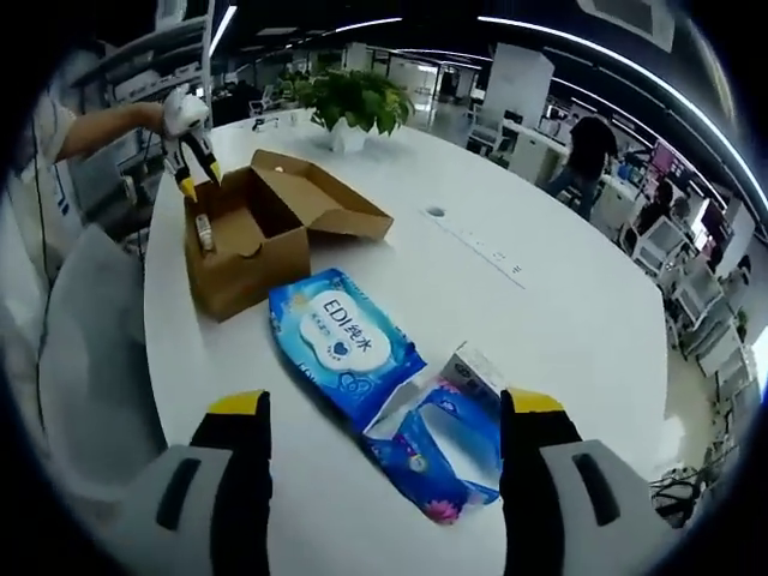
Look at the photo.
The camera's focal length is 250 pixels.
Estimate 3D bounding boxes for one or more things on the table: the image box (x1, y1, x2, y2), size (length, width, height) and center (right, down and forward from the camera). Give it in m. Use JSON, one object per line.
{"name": "blue tissue pack", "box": [269, 269, 502, 524], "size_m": [0.306, 0.110, 0.061], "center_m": [-0.005, 0.099, 0.232]}

